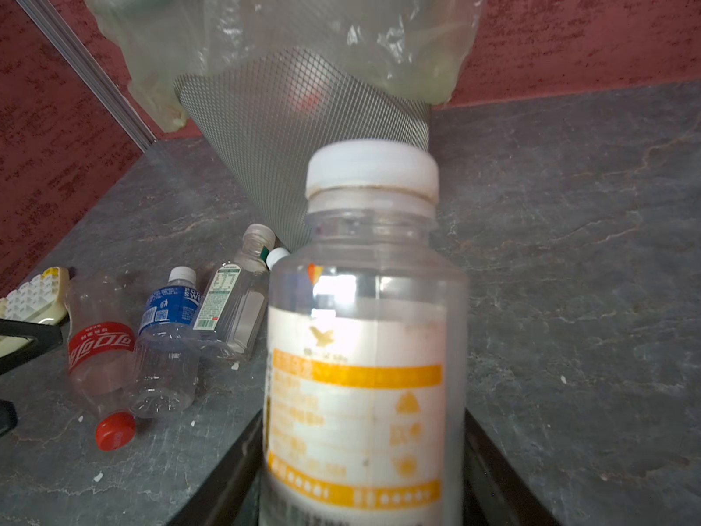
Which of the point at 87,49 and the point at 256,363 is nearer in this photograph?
the point at 256,363

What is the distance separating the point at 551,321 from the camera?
0.927ft

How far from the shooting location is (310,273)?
0.07 meters

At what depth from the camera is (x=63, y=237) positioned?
25.66 inches

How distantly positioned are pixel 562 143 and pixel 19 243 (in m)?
0.97

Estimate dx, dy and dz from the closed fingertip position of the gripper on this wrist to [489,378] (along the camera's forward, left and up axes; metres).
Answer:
(0.174, -0.126, -0.050)

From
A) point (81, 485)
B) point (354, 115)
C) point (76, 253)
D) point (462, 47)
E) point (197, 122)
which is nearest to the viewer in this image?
point (462, 47)

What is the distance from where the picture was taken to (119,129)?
742 millimetres

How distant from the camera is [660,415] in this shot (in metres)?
0.23

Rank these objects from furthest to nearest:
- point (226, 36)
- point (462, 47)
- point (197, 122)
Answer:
point (197, 122) > point (462, 47) > point (226, 36)

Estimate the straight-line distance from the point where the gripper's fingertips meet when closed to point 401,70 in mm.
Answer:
176

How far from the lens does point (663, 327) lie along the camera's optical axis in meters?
0.26

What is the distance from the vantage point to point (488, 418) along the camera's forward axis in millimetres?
252

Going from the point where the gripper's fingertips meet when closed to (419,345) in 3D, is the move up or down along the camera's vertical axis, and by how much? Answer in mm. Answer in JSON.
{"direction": "up", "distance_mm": 32}

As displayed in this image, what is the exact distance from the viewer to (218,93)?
0.20 meters

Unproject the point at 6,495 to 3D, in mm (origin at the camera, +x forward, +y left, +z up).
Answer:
(321, 361, -228)

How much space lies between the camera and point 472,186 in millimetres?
406

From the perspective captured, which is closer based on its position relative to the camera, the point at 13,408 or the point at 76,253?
the point at 13,408

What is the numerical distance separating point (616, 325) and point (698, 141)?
0.28 meters

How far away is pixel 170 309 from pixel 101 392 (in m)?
0.10

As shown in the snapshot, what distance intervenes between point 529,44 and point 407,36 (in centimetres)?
42.7

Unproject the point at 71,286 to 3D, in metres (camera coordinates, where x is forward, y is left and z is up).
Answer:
(0.402, 0.374, -0.029)

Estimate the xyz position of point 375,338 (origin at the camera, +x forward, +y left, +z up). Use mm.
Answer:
(61, -5, -15)

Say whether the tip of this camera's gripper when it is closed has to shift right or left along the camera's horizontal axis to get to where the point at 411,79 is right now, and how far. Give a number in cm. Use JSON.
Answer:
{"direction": "right", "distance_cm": 3.7}

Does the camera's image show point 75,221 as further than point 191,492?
Yes

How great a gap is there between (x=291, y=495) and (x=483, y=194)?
0.40m

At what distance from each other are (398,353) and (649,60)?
0.65 metres
